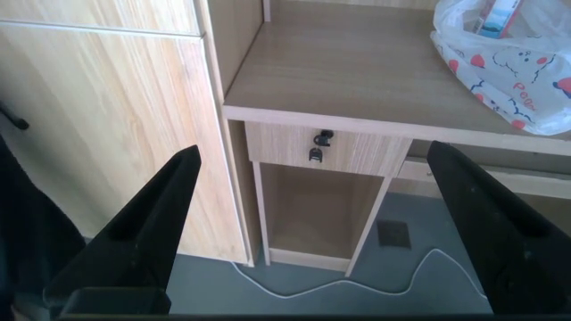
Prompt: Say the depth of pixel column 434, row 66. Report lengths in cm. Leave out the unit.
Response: 54.0

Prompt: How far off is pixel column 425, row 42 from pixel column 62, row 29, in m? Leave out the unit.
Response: 0.632

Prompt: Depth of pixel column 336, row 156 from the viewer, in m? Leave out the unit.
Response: 0.522

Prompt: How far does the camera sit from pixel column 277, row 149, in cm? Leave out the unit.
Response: 52.6

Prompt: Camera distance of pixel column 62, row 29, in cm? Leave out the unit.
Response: 39.7

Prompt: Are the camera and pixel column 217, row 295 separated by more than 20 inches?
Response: yes

